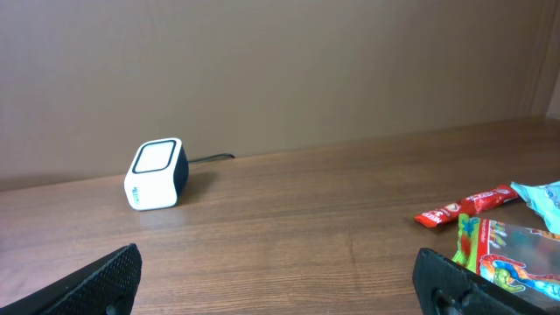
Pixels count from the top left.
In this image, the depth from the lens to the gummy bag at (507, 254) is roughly 268 mm.
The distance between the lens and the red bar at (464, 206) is 366 mm.
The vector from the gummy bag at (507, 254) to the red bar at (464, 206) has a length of 104 mm.
